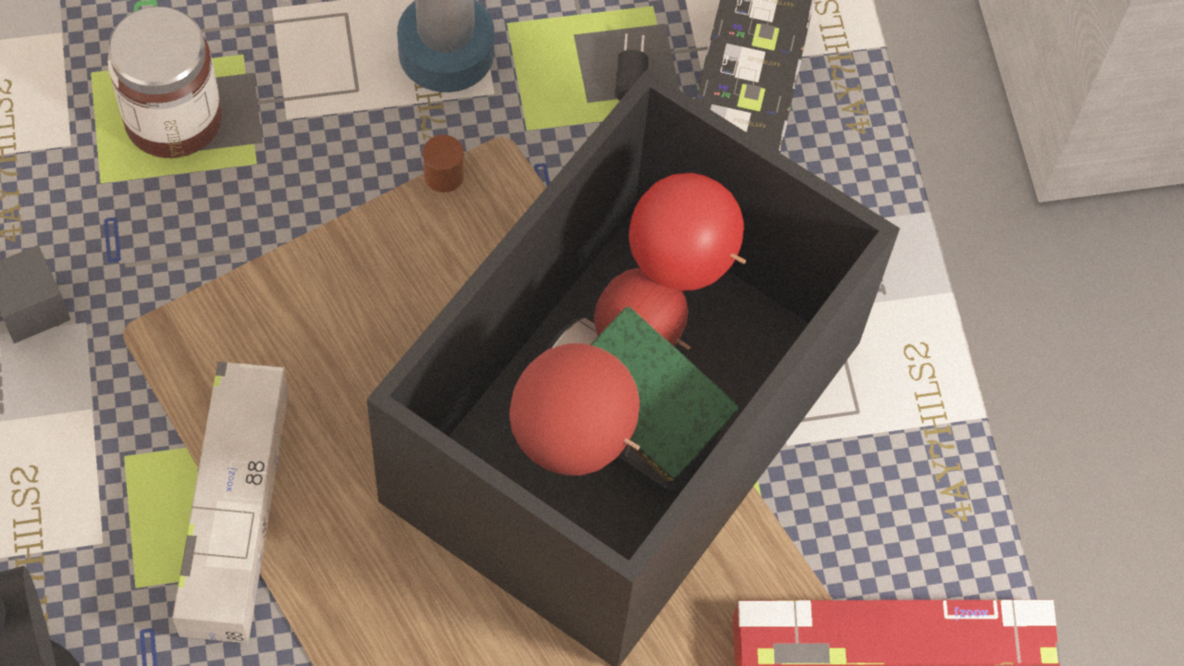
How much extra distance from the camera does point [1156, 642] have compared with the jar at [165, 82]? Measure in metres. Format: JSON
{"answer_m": 0.80}
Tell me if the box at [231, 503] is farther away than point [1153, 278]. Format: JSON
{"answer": false}
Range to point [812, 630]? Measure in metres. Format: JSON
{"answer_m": 1.44}
